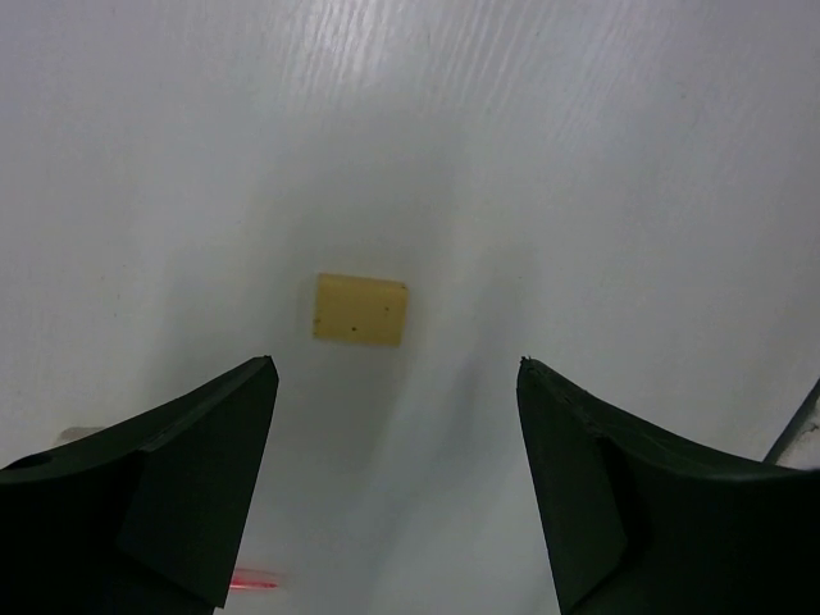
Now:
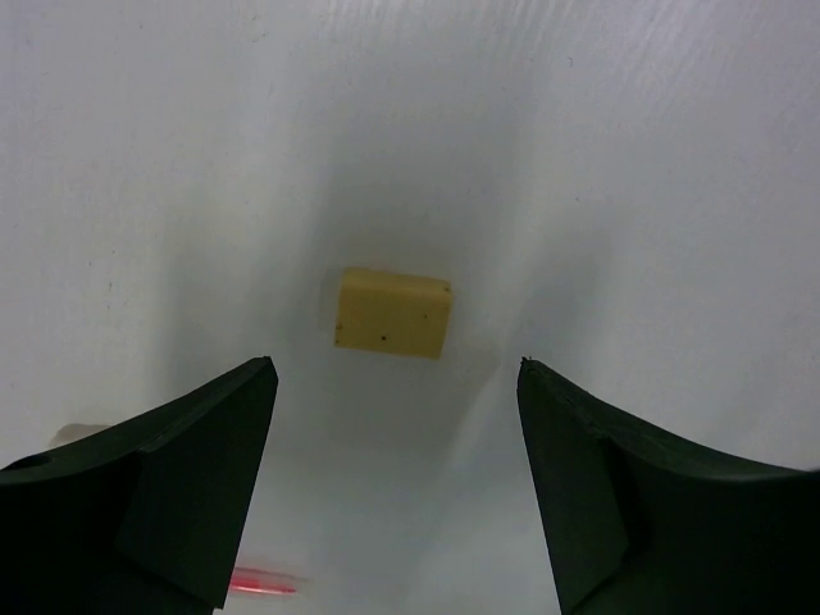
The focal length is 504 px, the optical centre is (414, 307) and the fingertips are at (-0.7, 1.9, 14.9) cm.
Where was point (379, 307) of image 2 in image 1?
[349, 302]
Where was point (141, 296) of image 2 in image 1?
[145, 304]
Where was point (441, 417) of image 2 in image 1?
[403, 403]
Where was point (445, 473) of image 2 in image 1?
[409, 459]
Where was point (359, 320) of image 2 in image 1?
[333, 314]
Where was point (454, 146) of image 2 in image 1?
[403, 176]
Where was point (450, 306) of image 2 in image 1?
[406, 301]
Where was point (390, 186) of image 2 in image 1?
[354, 207]
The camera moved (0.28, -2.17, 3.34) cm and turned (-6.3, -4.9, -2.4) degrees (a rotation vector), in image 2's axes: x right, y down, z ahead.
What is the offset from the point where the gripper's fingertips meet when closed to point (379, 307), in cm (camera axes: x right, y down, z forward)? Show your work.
Same point in image 1: (349, 302)
Lens distortion: small
Without the rotation = (349, 302) rotated by (6.3, 4.9, 2.4) degrees = (394, 245)
Shift in y = 245 - 307 = -62 px
Pixels from centre = 245 - 307 = -62 px
Depth = (focal length × move down - pixels from centre × move ahead) / shift = (504 × (-2.17) - (-62) × 3.34) / (-62) = (-1093.68 - (-207.08)) / (-62) = -886.6 / (-62) = 14.3 cm
Right of the camera = (x - centre x) × depth / focal length = (379 - 414) × 14.3 / 504 = -1.0 cm
Down from the camera = (y - centre y) × depth / focal length = (307 - 307) × 14.3 / 504 = 0.0 cm
From the fingertips = (right, down, depth) - fingertips = (-1.0, 0.0, 14.3) - (-0.7, 1.9, 14.9) = (-0.3, -1.9, -0.6) cm
Between the fingers? maybe
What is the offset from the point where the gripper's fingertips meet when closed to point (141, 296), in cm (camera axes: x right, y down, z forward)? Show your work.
Same point in image 1: (145, 304)
Lens distortion: small
Without the rotation = (145, 304) rotated by (6.3, 4.9, 2.4) degrees = (198, 239)
Shift in x = 198 - 141 = 57 px
Pixels from centre = 198 - 414 = -216 px
Depth = (focal length × move right - pixels from centre × move ahead) / shift = (504 × 0.28 - (-216) × 3.34) / 57 = (141.12 - (-721.44)) / 57 = 862.56 / 57 = 15.1 cm
Right of the camera = (x - centre x) × depth / focal length = (141 - 414) × 15.1 / 504 = -8.2 cm
Down from the camera = (y - centre y) × depth / focal length = (296 - 307) × 15.1 / 504 = -0.3 cm
From the fingertips = (right, down, depth) - fingertips = (-8.2, -0.3, 15.1) - (-0.7, 1.9, 14.9) = (-7.5, -2.2, 0.2) cm
Between the fingers? no
